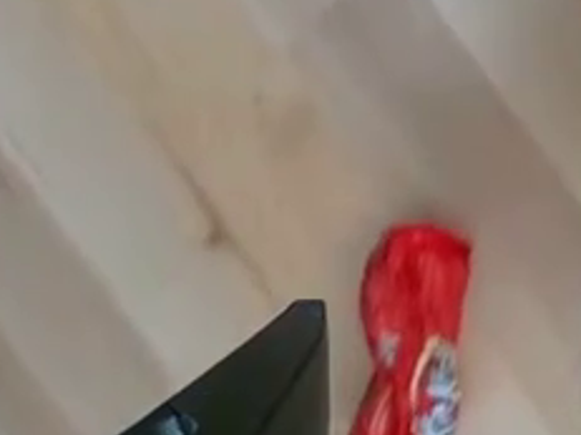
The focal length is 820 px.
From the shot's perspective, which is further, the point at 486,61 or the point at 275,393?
the point at 486,61

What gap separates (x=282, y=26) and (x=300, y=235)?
0.193 ft

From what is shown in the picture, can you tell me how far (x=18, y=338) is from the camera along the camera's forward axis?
0.28 metres

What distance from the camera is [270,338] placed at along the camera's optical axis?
94mm

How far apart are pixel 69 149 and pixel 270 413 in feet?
0.66

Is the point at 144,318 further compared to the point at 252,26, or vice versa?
the point at 144,318

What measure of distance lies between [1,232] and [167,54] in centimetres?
8.4

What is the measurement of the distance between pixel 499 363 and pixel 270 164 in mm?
86

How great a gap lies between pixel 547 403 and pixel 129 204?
136mm

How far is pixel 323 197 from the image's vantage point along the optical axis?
0.23 meters

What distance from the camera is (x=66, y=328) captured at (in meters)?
0.28

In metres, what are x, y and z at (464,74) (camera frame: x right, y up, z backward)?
(0.046, 0.038, -0.212)

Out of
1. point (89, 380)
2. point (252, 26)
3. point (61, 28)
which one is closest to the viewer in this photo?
point (252, 26)

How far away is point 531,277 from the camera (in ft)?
0.71

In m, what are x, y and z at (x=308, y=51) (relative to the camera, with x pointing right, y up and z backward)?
(0.005, 0.046, -0.225)

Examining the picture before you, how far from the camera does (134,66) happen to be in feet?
0.80

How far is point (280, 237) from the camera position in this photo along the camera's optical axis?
241mm

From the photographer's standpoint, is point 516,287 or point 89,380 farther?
point 89,380

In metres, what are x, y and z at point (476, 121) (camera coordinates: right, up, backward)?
(0.050, 0.025, -0.213)

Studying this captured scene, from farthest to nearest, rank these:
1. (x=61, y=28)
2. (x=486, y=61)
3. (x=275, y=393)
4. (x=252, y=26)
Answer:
1. (x=61, y=28)
2. (x=252, y=26)
3. (x=486, y=61)
4. (x=275, y=393)

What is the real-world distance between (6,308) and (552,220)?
0.581 ft

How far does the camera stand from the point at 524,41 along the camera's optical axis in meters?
0.20

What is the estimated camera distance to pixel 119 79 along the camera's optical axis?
0.25m
